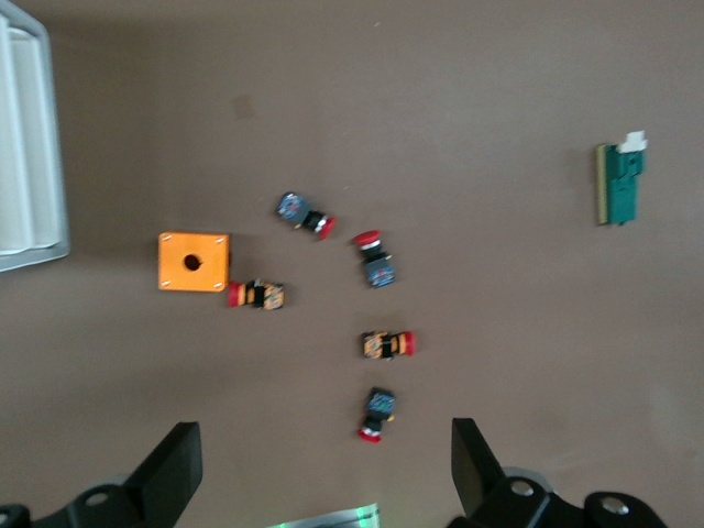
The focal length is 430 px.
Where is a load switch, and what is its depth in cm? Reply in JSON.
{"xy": [622, 185], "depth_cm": 63.6}
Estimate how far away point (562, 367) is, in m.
0.705
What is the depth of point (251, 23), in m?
0.560
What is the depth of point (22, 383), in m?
0.589
